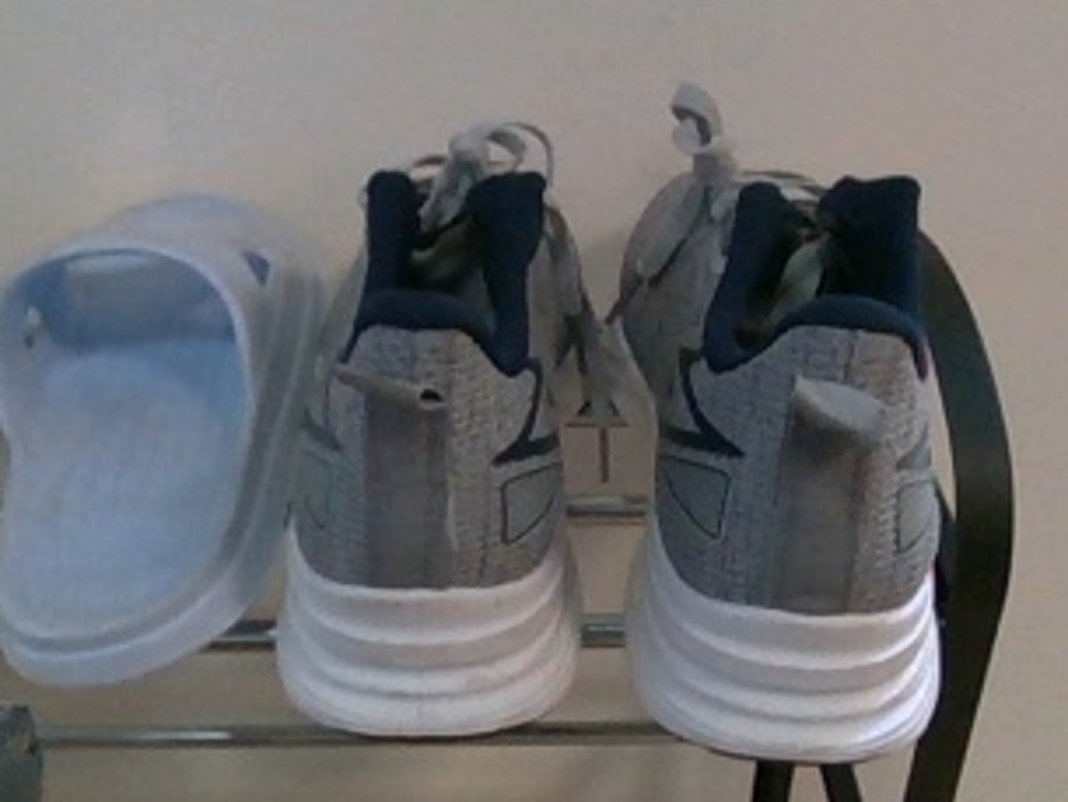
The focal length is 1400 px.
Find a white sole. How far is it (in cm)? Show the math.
Position in the image: (744, 681)
Opposite edges: (629, 625), (937, 691)
Size in pixels = sqrt((937 - 629)^2 + (691 - 625)^2) = 315 px
Real size ≈ 7.8 cm
Distance = focal length * real size / size in pixels = 1400 * 7.8 / 315 = 34.7 cm
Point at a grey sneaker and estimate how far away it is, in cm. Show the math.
Position in the image: (782, 583)
Opposite edges: (765, 176), (790, 757)
Size in pixels = sqrt((790 - 765)^2 + (757 - 176)^2) = 582 px
Real size ≈ 14.3 cm
Distance = focal length * real size / size in pixels = 1400 * 14.3 / 582 = 34.4 cm
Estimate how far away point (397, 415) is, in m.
0.32
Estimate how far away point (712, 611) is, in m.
0.33
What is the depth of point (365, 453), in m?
0.33
